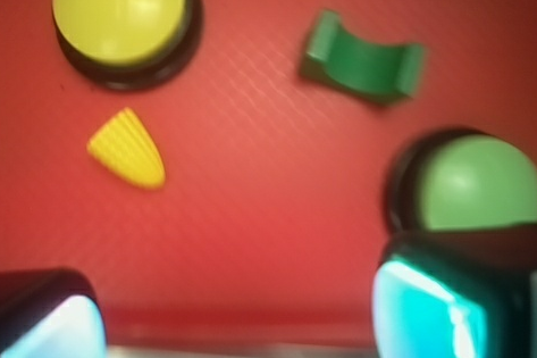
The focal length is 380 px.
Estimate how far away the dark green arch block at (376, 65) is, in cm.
19.8
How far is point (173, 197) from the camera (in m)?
0.212
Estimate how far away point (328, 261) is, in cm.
21.0
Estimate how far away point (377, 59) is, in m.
0.205
